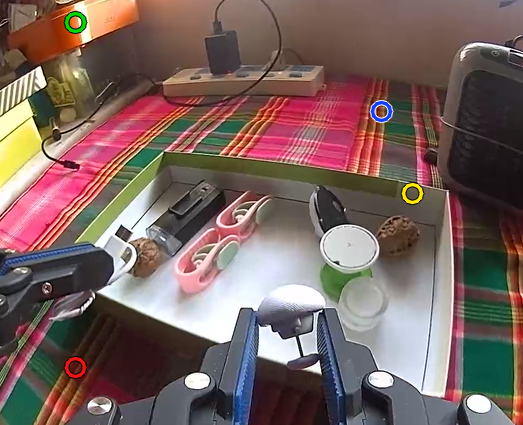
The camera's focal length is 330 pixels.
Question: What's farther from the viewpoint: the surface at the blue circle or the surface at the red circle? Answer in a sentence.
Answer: That would be the surface at the blue circle.

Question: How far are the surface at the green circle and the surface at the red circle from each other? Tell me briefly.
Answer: roughly 511 mm

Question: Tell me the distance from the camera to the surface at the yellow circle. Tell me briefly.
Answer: 215 mm or so.

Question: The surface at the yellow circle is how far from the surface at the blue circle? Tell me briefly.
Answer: Just about 212 mm.

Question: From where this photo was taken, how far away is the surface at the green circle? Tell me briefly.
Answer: Looks like 406 mm.

